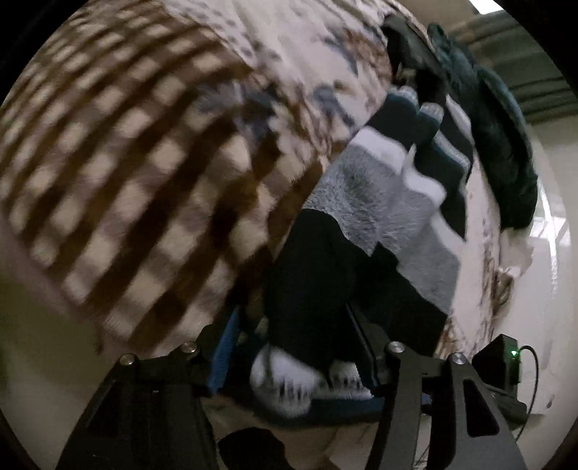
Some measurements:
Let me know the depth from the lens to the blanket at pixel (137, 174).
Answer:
0.082 metres
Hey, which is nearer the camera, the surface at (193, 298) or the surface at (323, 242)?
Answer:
the surface at (193, 298)
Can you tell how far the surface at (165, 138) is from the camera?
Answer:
0.088 metres
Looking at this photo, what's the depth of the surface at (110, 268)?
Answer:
0.075 metres
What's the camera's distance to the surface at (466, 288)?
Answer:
0.301 metres
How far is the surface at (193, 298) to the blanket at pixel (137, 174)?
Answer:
0.065 metres
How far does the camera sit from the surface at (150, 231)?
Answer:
0.086 metres
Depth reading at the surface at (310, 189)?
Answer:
0.131 metres
